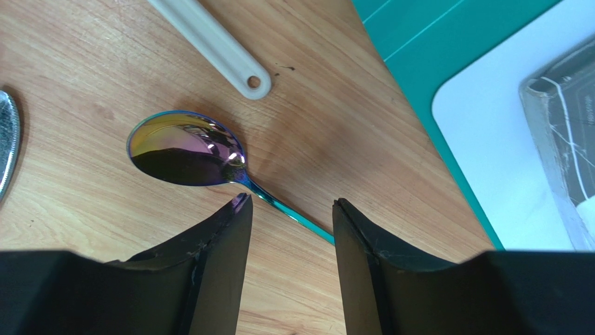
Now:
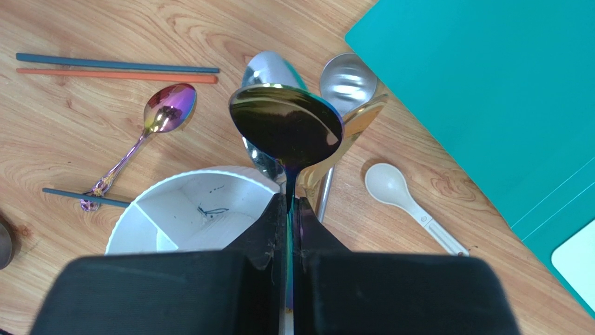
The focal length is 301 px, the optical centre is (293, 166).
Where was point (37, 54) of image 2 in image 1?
out of view
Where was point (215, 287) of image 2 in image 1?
on the gripper
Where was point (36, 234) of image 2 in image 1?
out of view
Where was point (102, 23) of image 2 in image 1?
out of view
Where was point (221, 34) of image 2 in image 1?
out of view
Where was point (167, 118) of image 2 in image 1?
out of view
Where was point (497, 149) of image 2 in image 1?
out of view
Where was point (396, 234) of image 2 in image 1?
[97, 21]
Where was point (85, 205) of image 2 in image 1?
out of view
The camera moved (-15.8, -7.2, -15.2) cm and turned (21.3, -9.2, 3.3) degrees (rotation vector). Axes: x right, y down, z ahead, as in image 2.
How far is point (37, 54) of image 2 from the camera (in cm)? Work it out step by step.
Same point in image 1: out of view, so can't triangulate
Estimated depth ≈ 27.9 cm
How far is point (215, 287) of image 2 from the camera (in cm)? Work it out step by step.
Same point in image 1: it moves with the camera, so can't triangulate
Estimated depth ≈ 3.2 cm
